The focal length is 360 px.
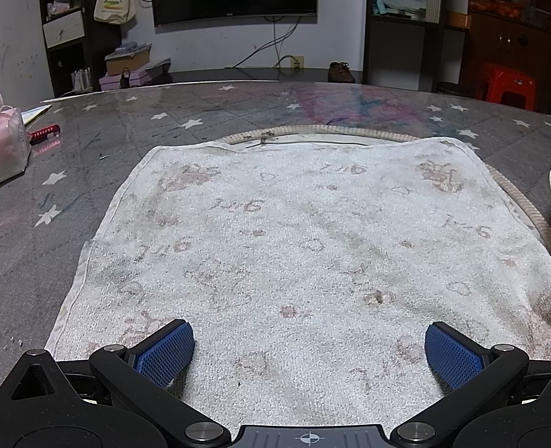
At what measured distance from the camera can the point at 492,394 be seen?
0.203 ft

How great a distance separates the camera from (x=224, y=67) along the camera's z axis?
221.4 centimetres

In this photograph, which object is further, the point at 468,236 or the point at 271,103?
the point at 271,103

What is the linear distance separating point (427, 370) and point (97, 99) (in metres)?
0.575

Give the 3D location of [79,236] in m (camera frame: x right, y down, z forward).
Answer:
(-0.133, 0.007, 0.217)

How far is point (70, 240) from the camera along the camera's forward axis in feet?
0.704

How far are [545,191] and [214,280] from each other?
0.275m

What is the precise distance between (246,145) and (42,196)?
7.47 inches

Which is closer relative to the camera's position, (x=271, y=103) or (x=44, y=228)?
(x=44, y=228)

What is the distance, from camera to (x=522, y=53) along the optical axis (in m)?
1.734

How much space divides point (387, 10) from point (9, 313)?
192.9 centimetres

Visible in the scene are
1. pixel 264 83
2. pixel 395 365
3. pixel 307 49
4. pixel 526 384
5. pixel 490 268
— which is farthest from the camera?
pixel 307 49

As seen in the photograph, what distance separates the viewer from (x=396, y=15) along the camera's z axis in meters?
1.576

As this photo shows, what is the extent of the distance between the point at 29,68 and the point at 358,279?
2521 millimetres

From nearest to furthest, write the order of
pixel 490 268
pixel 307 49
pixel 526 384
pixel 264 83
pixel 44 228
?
pixel 526 384 → pixel 490 268 → pixel 44 228 → pixel 264 83 → pixel 307 49

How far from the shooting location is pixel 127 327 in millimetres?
159

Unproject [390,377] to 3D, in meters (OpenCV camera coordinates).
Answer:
(0.046, 0.063, 0.133)

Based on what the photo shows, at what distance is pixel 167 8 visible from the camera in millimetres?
1960

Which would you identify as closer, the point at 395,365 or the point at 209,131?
the point at 395,365

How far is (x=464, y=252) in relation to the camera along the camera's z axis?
19.1 cm

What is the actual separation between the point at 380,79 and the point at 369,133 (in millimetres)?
1878

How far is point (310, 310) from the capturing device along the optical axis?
166mm

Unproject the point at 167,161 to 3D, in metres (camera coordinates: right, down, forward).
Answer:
(-0.092, -0.053, 0.293)
